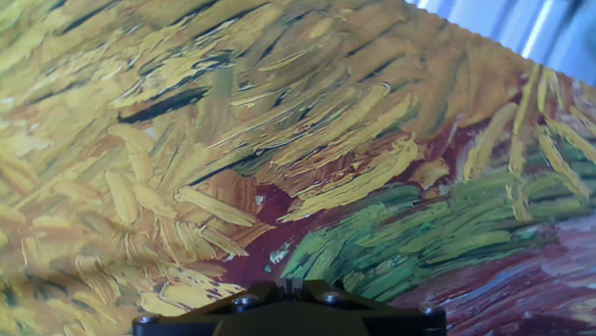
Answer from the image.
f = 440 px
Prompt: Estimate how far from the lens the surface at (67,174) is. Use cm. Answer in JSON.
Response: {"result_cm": 29.8}

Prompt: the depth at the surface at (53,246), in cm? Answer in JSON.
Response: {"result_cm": 29.7}

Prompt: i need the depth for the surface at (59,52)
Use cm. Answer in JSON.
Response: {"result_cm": 29.7}

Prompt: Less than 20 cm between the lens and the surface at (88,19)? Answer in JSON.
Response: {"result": false}

